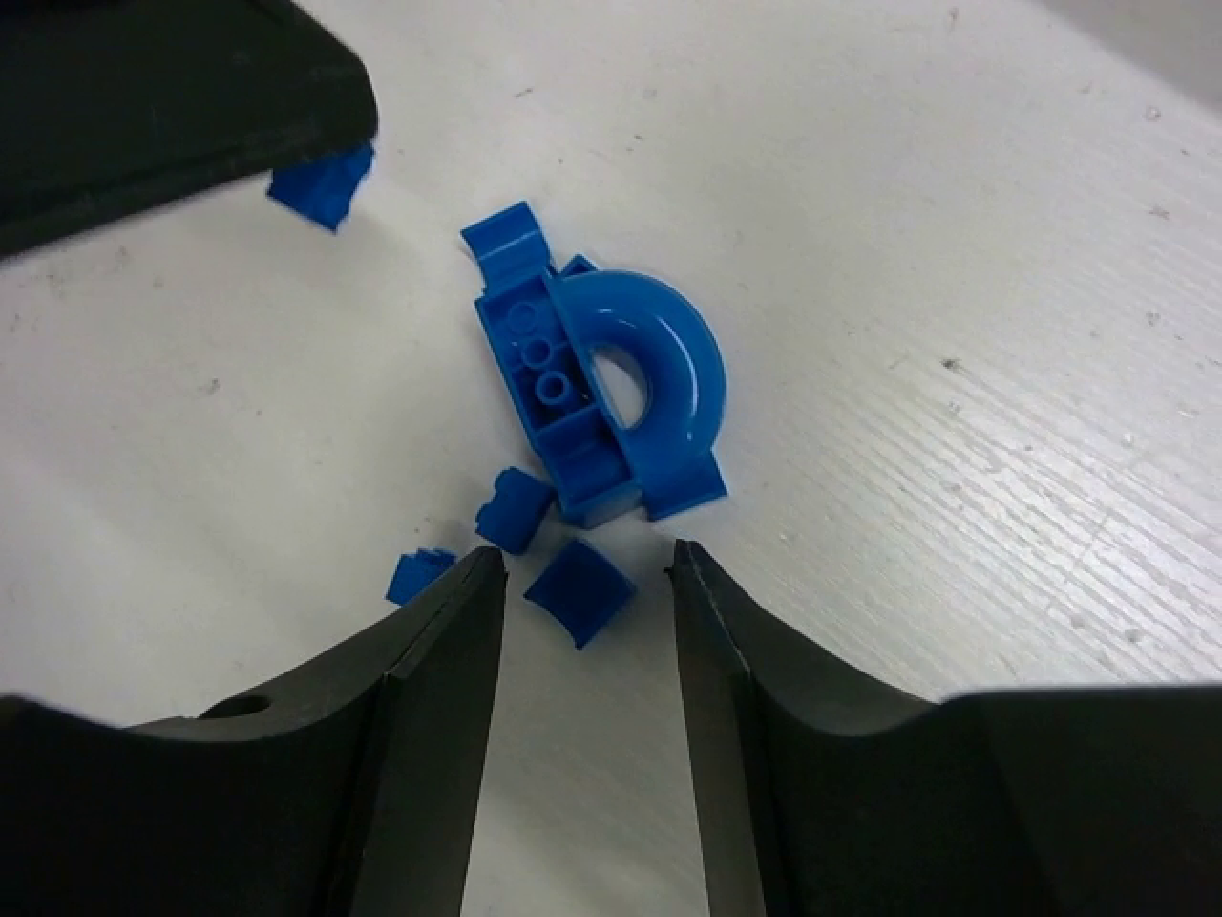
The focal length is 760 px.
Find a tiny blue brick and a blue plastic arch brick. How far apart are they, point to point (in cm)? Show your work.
Tiny blue brick: at (583, 591), depth ≈ 15.1 cm
Blue plastic arch brick: at (545, 319), depth ≈ 14.7 cm
Difference across the image ≈ 5.4 cm
Depth difference = 15.1 − 14.7 = 0.4 cm
Distance = √(difference across the image² + depth difference²) = √(5.4² + 0.4²) = 5.4 cm
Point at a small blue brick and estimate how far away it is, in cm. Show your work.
Position in the image: (417, 568)
Edges: (386, 595), (441, 548)
Size in pixels = √((441 − 386)² + (595 − 548)²) = 72 px
Real size ≈ 1.5 cm
Depth = focal length × real size / size in pixels = 760 × 1.5 / 72 = 15.8 cm
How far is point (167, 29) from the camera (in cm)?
8.8
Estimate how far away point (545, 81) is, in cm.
17.0
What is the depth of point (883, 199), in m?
0.154
